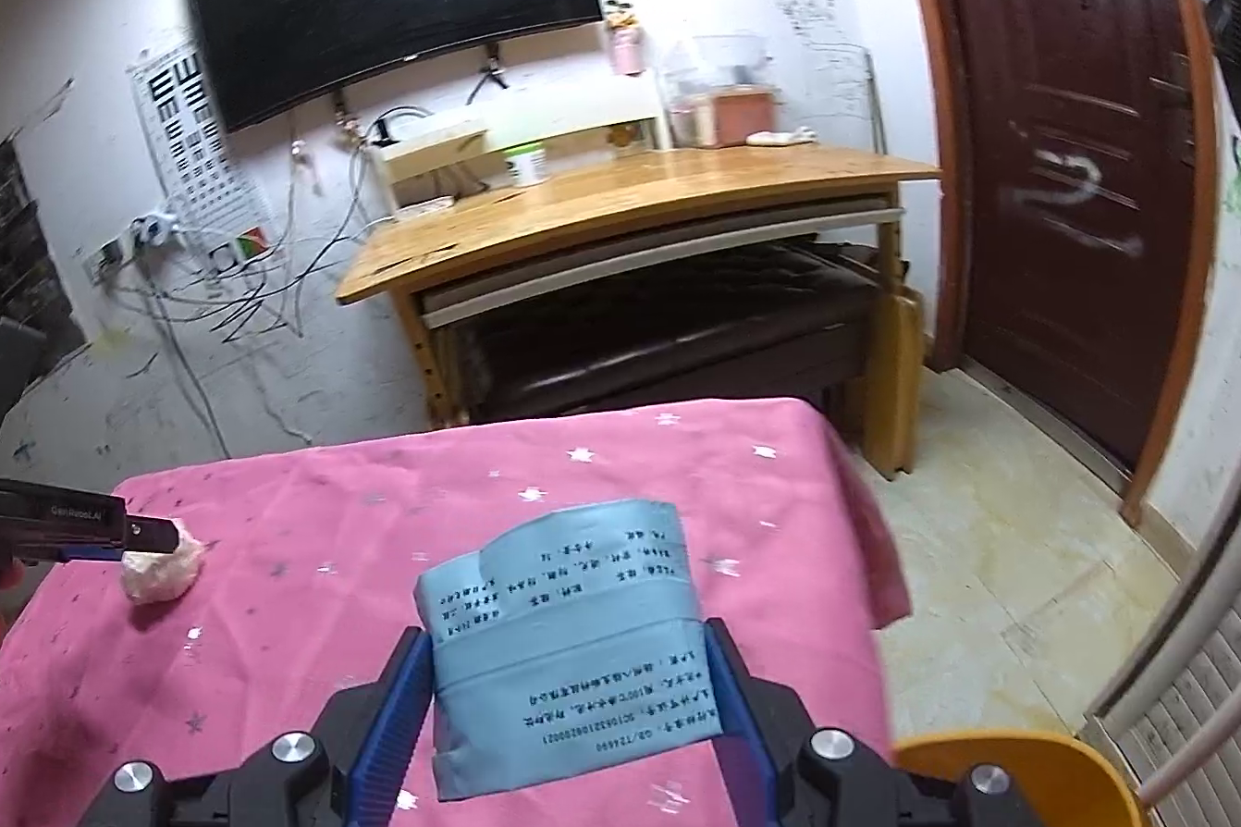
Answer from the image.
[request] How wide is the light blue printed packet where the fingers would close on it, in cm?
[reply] 5.1 cm
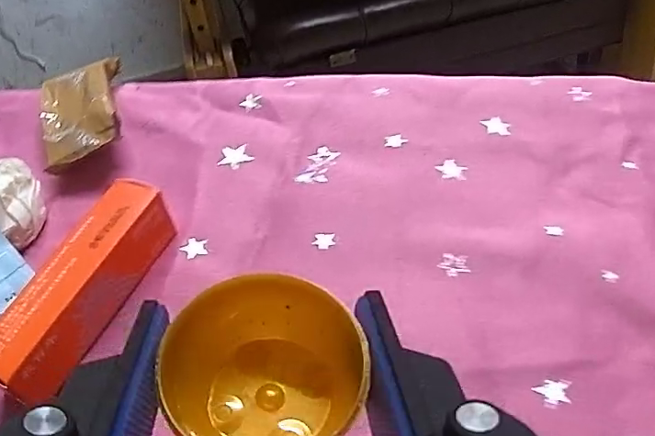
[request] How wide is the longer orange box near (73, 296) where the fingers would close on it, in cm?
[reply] 3.0 cm
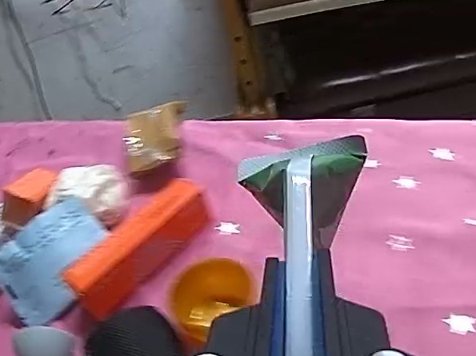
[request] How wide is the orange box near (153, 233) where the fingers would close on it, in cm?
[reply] 3.2 cm
